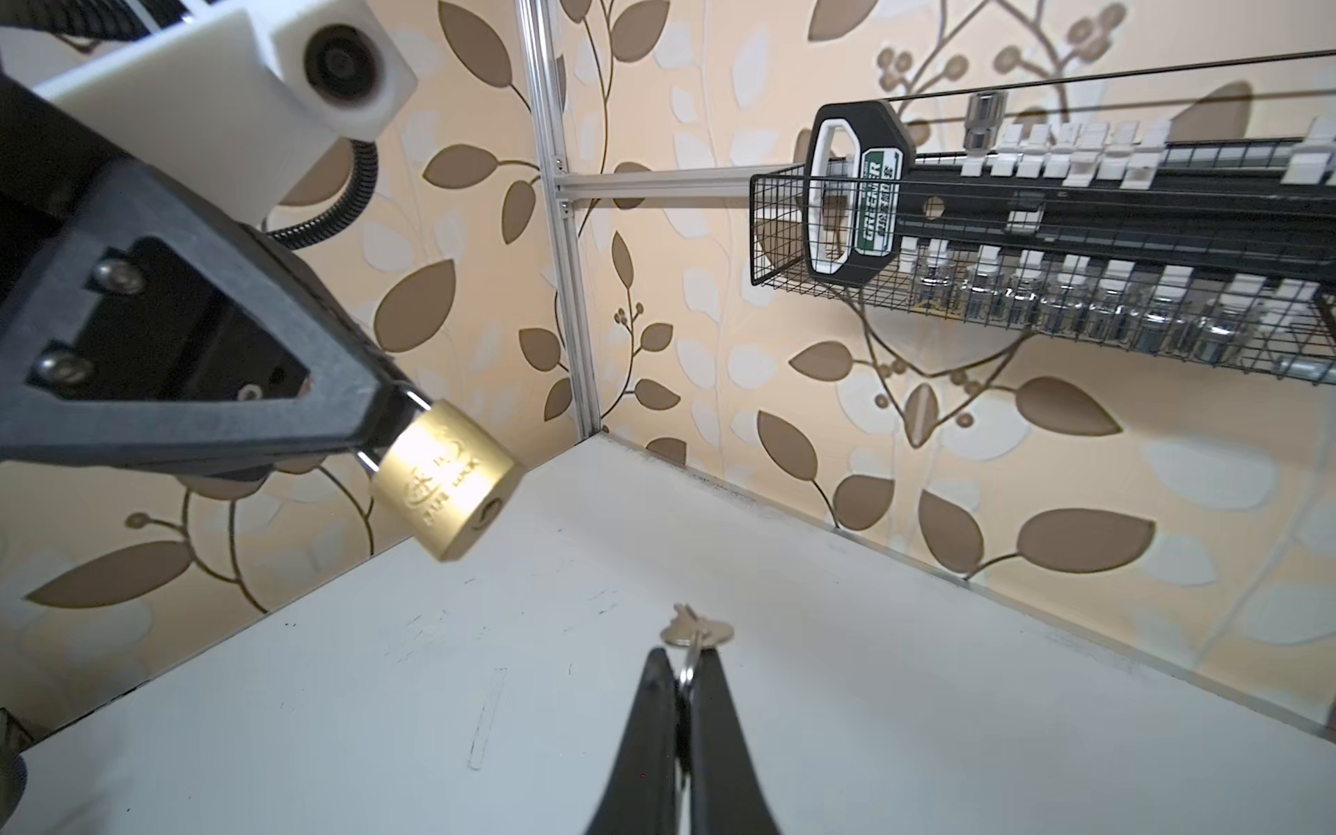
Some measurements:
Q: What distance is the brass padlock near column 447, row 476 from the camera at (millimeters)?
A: about 98mm
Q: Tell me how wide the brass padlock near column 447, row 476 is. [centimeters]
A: about 2.6cm
